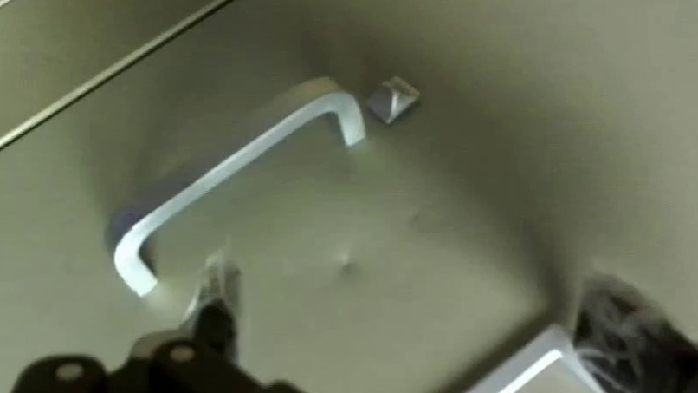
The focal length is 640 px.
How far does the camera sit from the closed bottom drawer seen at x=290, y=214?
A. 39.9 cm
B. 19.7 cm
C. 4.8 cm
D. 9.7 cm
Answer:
B. 19.7 cm
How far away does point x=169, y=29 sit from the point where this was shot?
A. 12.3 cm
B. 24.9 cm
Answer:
B. 24.9 cm
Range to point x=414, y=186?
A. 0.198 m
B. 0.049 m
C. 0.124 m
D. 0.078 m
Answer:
A. 0.198 m
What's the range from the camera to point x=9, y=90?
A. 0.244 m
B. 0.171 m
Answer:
A. 0.244 m
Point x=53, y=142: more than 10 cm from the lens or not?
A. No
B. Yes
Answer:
B. Yes
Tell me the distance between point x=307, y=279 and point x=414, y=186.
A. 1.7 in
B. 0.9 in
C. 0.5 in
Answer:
A. 1.7 in
